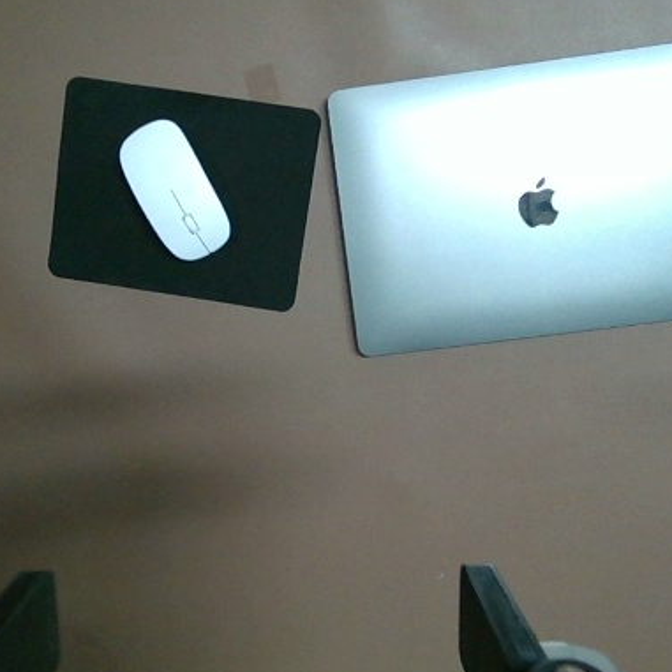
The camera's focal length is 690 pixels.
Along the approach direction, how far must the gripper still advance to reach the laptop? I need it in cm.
38.0
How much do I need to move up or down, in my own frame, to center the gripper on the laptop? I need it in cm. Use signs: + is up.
12.8
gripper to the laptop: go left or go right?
right
